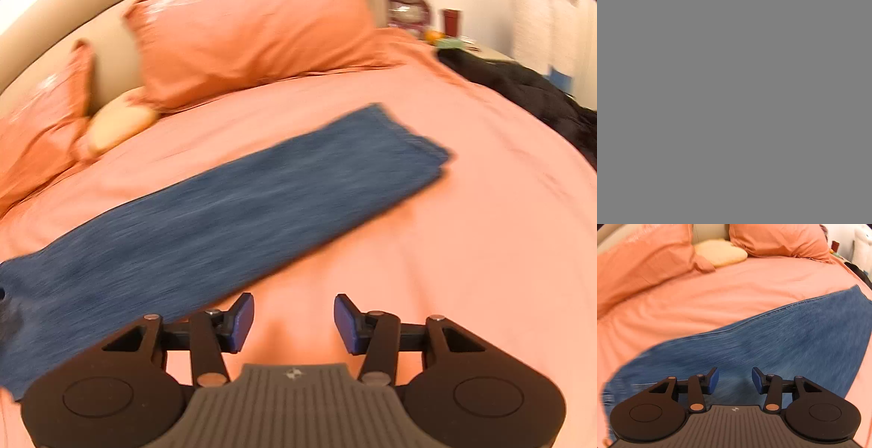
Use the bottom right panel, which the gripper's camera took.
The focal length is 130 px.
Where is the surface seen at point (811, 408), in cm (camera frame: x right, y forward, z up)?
(4.1, 5.4, -3.7)

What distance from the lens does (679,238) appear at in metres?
0.333

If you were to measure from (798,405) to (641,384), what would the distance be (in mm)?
251

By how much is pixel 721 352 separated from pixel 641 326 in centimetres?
25.6

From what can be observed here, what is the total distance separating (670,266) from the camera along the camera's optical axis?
1.177 ft

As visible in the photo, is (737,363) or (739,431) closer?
(739,431)

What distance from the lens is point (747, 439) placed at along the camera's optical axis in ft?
0.134

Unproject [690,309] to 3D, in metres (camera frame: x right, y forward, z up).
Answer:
(-0.116, 0.306, 0.076)

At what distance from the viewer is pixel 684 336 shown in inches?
10.36

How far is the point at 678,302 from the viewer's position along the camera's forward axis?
0.327 metres

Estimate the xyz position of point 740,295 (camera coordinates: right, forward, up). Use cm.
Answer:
(1.1, 32.5, 11.8)

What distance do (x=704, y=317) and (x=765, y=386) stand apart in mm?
230

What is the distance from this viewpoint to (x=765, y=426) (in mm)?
48

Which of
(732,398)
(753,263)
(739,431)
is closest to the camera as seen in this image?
(739,431)

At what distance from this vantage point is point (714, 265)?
1.352ft

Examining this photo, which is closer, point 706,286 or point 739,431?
point 739,431

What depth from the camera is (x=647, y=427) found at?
0.038m

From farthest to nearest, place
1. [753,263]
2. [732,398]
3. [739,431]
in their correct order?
[753,263] → [732,398] → [739,431]

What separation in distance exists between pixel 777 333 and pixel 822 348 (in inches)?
4.23

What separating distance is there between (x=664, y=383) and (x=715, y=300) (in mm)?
271

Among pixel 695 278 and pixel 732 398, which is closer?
pixel 732 398

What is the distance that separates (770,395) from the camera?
2.85 inches

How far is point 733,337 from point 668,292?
287 millimetres
